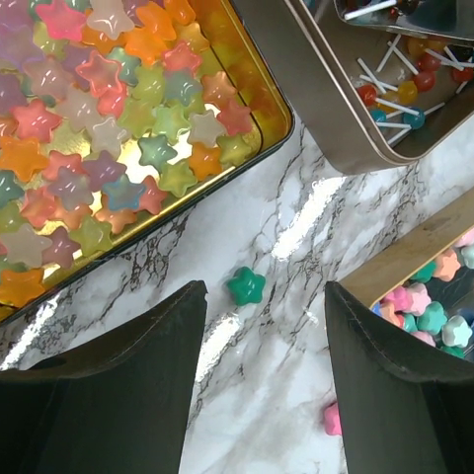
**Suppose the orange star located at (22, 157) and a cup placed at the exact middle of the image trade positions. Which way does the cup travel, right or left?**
Left

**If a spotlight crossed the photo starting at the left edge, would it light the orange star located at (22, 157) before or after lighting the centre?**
Before

